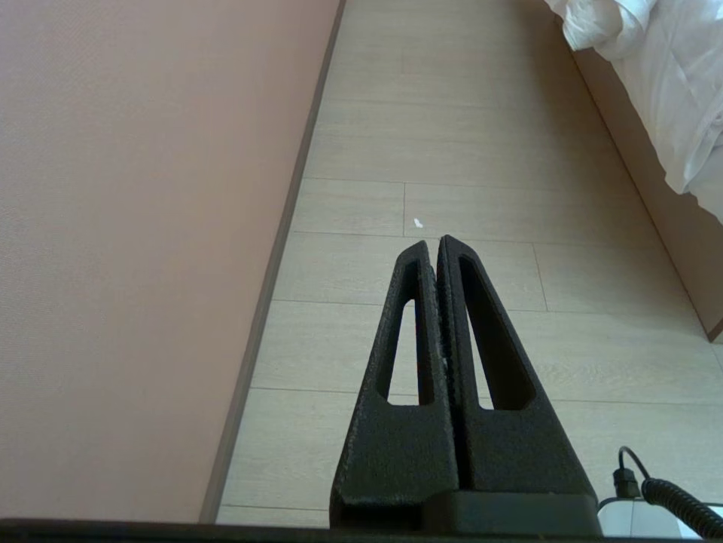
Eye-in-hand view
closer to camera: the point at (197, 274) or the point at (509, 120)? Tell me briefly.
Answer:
Looks like the point at (197, 274).
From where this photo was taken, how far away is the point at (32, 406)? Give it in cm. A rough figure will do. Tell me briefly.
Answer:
Estimated at 36 cm.
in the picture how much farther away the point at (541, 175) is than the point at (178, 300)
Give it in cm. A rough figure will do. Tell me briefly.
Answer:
By about 65 cm.
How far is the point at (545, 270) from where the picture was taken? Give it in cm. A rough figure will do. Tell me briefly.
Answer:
About 103 cm from the camera.
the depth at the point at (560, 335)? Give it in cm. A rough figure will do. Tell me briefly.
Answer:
The point at (560, 335) sits about 92 cm away.
